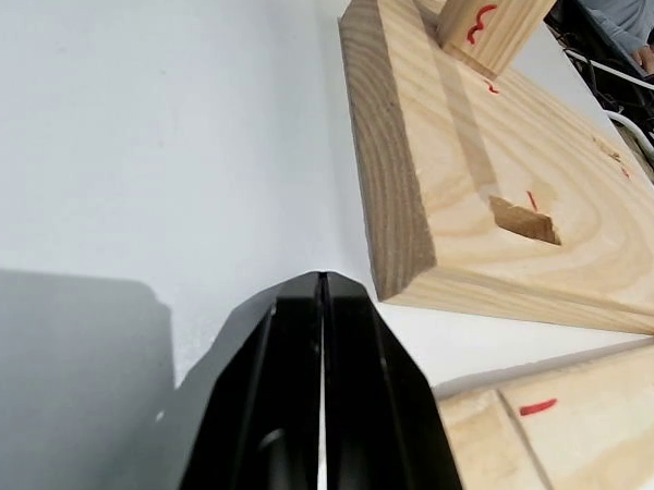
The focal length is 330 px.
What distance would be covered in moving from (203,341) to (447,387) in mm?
80

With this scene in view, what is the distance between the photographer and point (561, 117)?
0.714ft

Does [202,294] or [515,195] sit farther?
[515,195]

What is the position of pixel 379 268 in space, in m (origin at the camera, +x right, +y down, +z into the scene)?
(0.018, 0.008, 0.114)

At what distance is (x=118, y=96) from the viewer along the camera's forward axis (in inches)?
4.03

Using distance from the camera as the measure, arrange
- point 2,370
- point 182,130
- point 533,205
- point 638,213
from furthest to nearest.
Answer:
point 638,213, point 533,205, point 182,130, point 2,370

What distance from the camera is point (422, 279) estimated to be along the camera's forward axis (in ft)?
0.33

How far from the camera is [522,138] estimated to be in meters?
0.17

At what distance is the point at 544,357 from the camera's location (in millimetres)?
135

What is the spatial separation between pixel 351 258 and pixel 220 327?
5.0 centimetres

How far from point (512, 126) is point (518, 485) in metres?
0.15

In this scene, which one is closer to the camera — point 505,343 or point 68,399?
point 68,399

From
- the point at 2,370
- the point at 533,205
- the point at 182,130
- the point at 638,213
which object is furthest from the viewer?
the point at 638,213

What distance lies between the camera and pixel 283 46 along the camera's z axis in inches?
6.04

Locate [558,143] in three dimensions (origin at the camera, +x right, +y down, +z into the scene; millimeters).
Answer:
(128, -56, 188)

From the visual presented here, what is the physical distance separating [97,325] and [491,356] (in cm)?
12.6

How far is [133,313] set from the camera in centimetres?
7.9

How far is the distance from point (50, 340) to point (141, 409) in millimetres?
24

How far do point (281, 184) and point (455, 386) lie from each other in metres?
0.09

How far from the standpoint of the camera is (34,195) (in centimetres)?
7.9

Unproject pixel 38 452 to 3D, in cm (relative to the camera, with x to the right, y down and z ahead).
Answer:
(-5.7, 4.1, 6.2)

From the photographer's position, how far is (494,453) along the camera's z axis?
0.293ft

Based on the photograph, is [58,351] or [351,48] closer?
[58,351]
